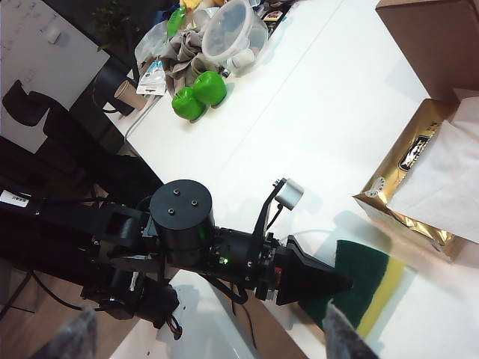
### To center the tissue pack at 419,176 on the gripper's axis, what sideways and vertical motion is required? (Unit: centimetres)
Right: 16.8 centimetres / down: 8.2 centimetres.

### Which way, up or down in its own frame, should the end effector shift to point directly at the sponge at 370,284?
Down.

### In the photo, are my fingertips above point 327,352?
Yes.

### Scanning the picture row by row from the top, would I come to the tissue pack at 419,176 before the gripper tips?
Yes.

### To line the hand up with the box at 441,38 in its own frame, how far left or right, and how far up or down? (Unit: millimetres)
Right: 167 millimetres / up: 33 millimetres.

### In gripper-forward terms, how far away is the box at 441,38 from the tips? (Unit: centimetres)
24.1 centimetres.

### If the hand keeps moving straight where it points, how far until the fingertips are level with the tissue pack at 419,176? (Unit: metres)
0.213 metres.

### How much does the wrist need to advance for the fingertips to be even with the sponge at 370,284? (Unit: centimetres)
17.6 centimetres.

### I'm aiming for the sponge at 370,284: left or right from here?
Right.

